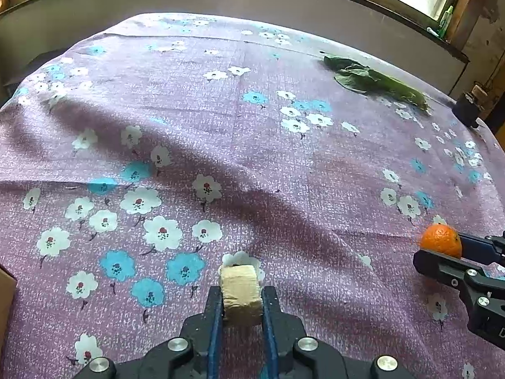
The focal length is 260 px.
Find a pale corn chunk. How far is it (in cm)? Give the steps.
Location: (239, 294)
Opposite edges: (236, 265), (245, 325)
Apparent span = √((245 - 236)² + (325 - 265)²) = 61 px
True span ≈ 2.8 cm
Depth = focal length · true span / apparent span = 260 · 2.8 / 61 = 11.9 cm
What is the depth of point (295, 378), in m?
0.068
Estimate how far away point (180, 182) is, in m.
0.171
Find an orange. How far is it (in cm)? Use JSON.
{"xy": [441, 241], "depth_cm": 14.0}
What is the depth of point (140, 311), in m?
0.129
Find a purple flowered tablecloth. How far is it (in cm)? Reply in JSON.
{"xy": [244, 144], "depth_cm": 20.2}
